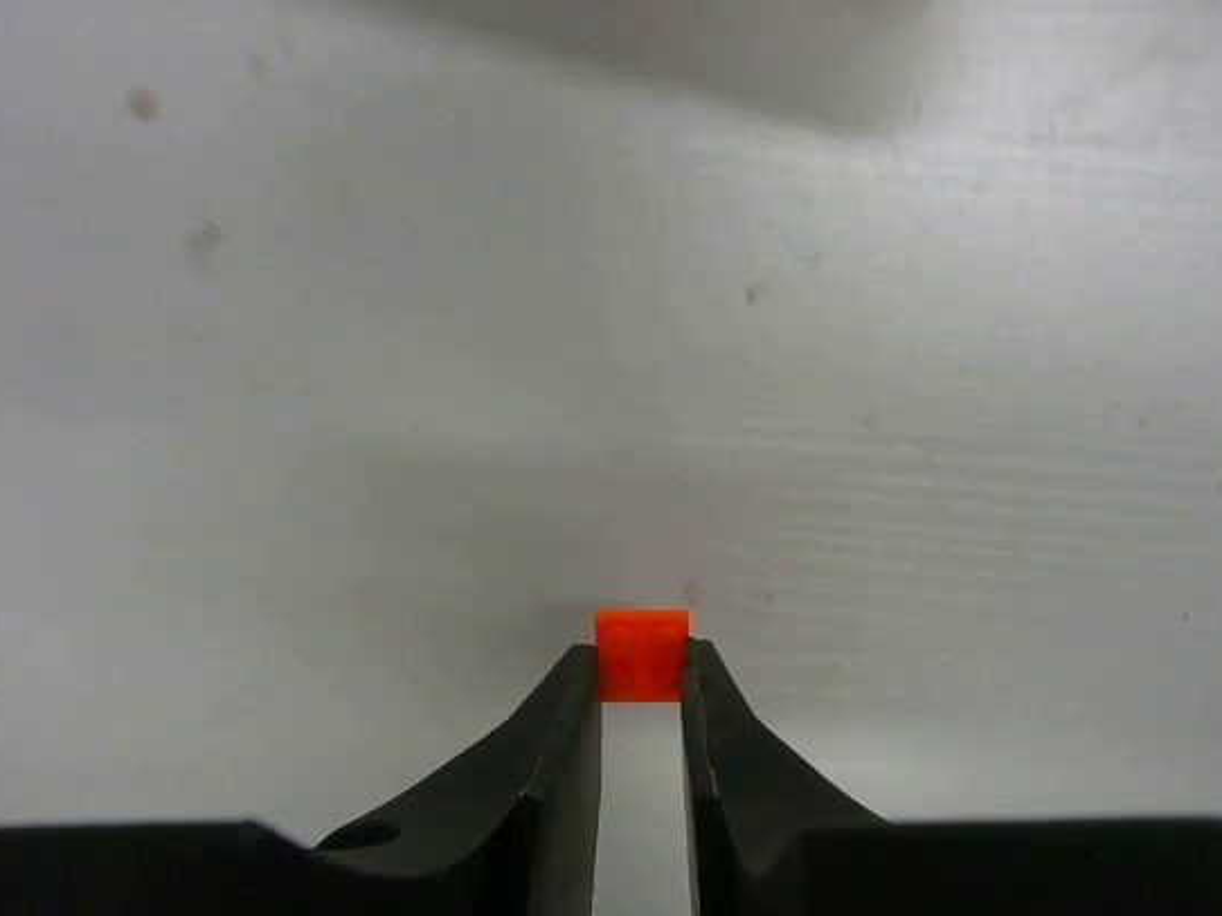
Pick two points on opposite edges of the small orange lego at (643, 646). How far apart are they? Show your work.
Physical span ≈ 1.6 cm
Opposite edges: (643, 611), (643, 701)
Apparent span = 701 − 611 = 90 px
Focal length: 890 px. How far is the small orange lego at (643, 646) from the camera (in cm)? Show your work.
Distance from the camera = focal length × physical span ÷ apparent span = 890 × 1.6 ÷ 90 = 15.8 cm
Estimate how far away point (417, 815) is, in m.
0.08
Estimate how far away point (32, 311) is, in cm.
18.1
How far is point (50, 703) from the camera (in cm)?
20.1
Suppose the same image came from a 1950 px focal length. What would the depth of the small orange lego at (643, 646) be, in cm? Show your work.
Distance from the camera = focal length × physical span ÷ apparent span = 1950 × 1.6 ÷ 90 = 34.7 cm
